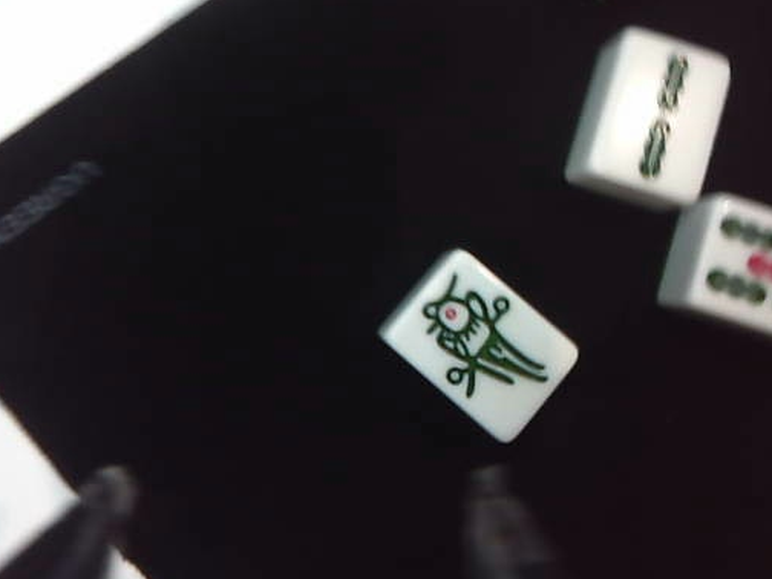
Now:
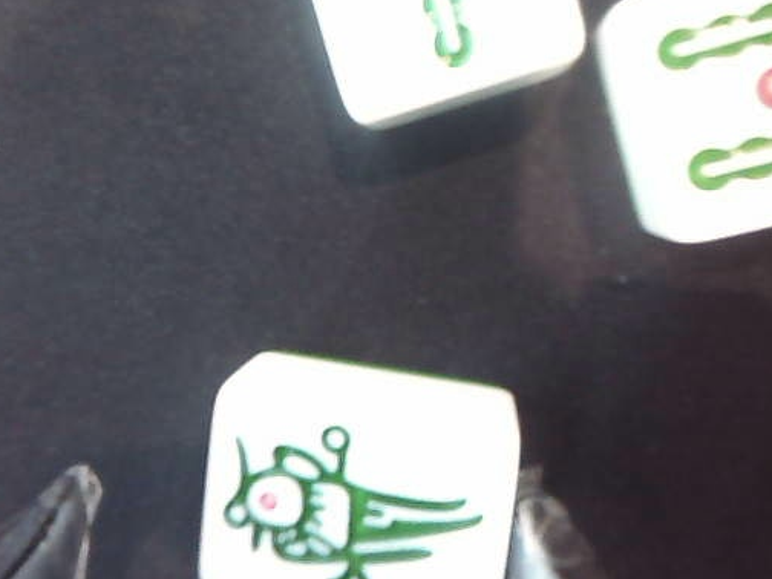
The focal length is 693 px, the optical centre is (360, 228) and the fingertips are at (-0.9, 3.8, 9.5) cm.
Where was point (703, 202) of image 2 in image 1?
[707, 293]
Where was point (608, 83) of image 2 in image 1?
[685, 228]
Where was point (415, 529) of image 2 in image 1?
[512, 367]
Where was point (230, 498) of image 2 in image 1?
[433, 301]
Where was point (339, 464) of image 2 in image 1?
[496, 317]
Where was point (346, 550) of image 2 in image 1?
[473, 358]
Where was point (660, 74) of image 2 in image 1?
[718, 231]
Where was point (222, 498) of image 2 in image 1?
[429, 299]
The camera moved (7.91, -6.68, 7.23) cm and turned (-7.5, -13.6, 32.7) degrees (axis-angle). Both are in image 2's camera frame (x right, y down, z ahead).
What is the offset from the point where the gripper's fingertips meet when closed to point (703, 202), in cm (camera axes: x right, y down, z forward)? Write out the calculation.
In image 1: (707, 293)
Lens distortion: small
Corrected for the turn = (707, 293) rotated by (7.5, 13.6, -32.7) degrees = (892, -76)
Disparity in y = -76 − 202 = -278 px
Pixels from centre = -76 − 228 = -304 px
Depth = (focal length × move down − pixels from centre × move ahead) / disparity = (693 × (-6.68) − (-304) × 7.23) / (-278) = (-4629.24 − (-2197.92)) / (-278) = -2431.32 / (-278) = 8.7 cm
Right of the camera = (x − centre x) × depth / focal length = (703 − 360) × 8.7 / 693 = 4.3 cm
Down from the camera = (y − centre y) × depth / focal length = (202 − 228) × 8.7 / 693 = -0.3 cm
From the fingertips = (right, down, depth) − fingertips = (4.3, -0.3, 8.7) − (-0.9, 3.8, 9.5) = (5.2, -4.1, -0.8) cm
If I closed now, would that point be between the fingertips? no
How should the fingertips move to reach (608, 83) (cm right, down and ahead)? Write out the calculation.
In image 1: (685, 228)
Lens distortion: small
Corrected for the turn = (685, 228) rotated by (7.5, 13.6, -32.7) degrees = (827, -126)
Disparity in x = 827 − 608 = 219 px
Pixels from centre = 827 − 360 = 467 px
Depth = (focal length × move right − pixels from centre × move ahead) / disparity = (693 × 7.91 − 467 × 7.23) / 219 = (5481.63 − 3376.41) / 219 = 2105.22 / 219 = 9.6 cm
Right of the camera = (x − centre x) × depth / focal length = (608 − 360) × 9.6 / 693 = 3.4 cm
Down from the camera = (y − centre y) × depth / focal length = (83 − 228) × 9.6 / 693 = -2.0 cm
From the fingertips = (right, down, depth) − fingertips = (3.4, -2.0, 9.6) − (-0.9, 3.8, 9.5) = (4.3, -5.8, 0.1) cm
If I closed now, would that point be between the fingertips? no
